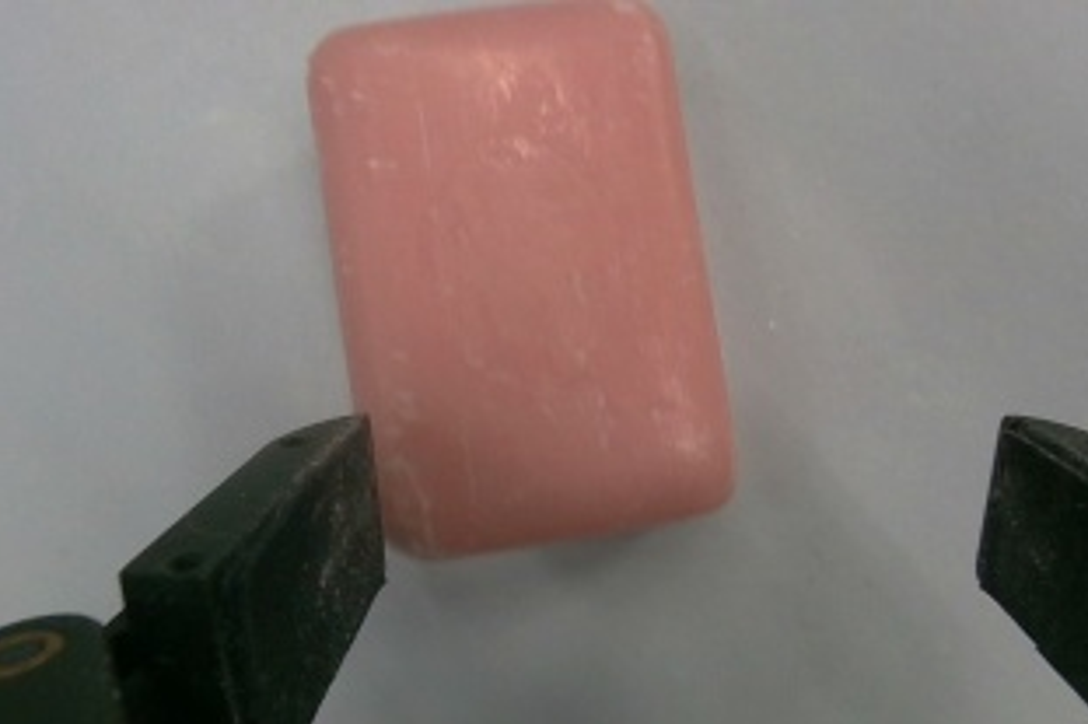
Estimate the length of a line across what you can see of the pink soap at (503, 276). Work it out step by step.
True span ≈ 5.0 cm
Endpoints: (339, 301), (703, 247)
Span in the image = √((703 − 339)² + (301 − 247)²) = 368 px
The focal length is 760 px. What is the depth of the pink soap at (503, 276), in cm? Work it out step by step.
Depth = focal length × true span ÷ span in the image = 760 × 5.0 ÷ 368 = 10.3 cm
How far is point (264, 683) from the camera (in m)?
0.07
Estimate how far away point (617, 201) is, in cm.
10.4
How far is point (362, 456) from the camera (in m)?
0.10
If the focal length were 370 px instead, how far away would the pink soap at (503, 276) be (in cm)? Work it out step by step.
Depth = focal length × true span ÷ span in the image = 370 × 5.0 ÷ 368 = 5.0 cm
